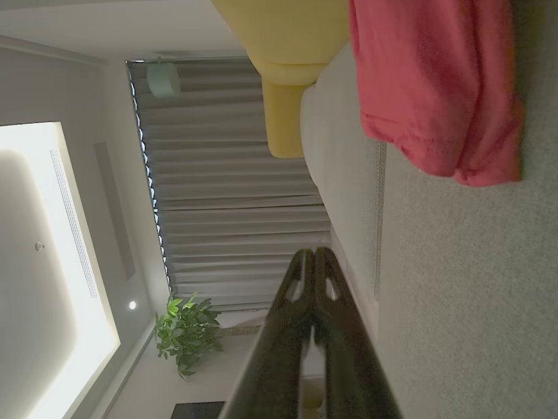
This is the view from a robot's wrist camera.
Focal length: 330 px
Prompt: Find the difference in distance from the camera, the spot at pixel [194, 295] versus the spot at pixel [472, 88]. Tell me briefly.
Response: 4.16 meters more distance.

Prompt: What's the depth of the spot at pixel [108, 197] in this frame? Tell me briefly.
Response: About 3.65 meters from the camera.

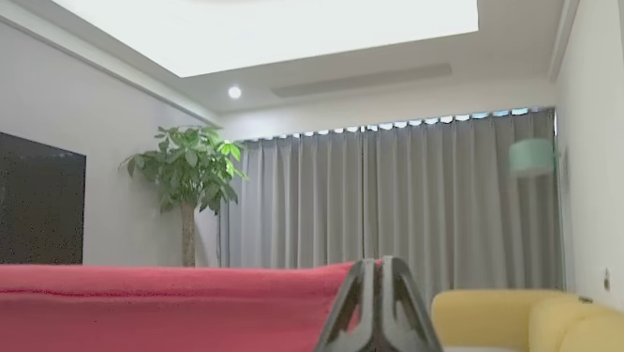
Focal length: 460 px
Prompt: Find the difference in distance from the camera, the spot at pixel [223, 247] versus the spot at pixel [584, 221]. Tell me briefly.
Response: 1.92 meters more distance.

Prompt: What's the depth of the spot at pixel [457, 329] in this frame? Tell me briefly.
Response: About 2.76 meters from the camera.

